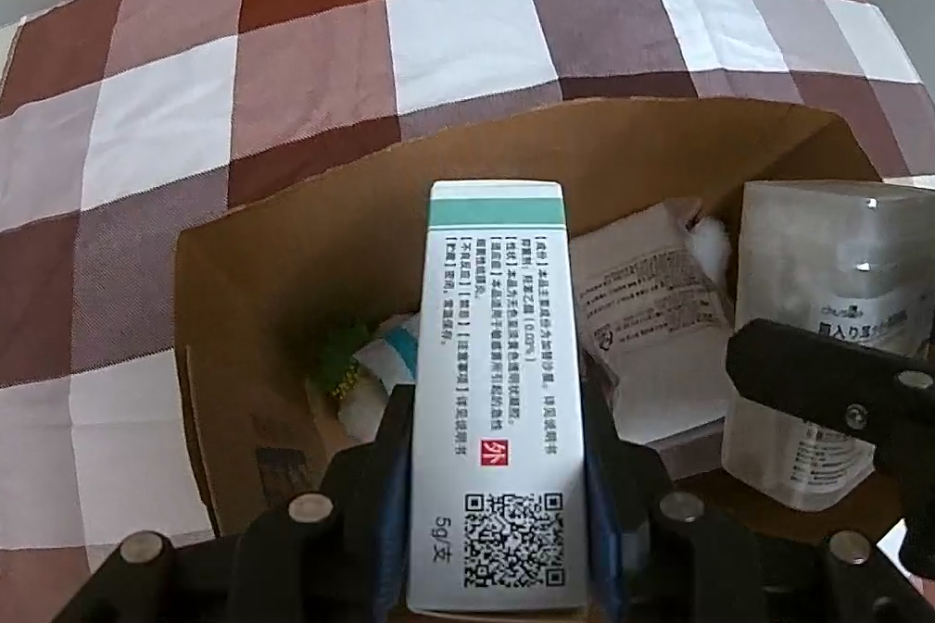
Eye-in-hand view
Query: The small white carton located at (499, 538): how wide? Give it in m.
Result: Approx. 0.031m.
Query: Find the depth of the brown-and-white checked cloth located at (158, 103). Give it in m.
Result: Approx. 0.321m.
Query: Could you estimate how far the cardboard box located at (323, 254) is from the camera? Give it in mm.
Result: Approx. 188mm.
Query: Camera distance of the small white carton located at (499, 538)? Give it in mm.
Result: Approx. 90mm.
